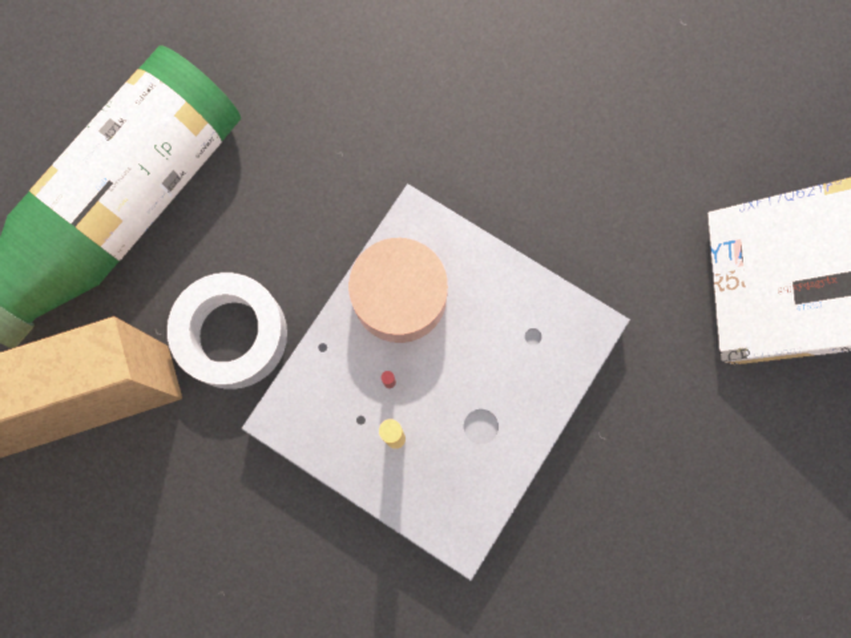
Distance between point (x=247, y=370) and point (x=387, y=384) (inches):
3 inches
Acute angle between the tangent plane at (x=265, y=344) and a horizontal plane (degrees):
0°
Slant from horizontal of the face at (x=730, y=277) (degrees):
44°
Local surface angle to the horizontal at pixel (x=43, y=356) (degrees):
0°
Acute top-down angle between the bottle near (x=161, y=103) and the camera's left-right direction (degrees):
52°
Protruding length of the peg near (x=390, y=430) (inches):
2 inches
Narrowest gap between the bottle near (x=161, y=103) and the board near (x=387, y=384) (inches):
3 inches
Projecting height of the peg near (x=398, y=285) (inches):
1 inch
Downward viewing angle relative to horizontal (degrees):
79°
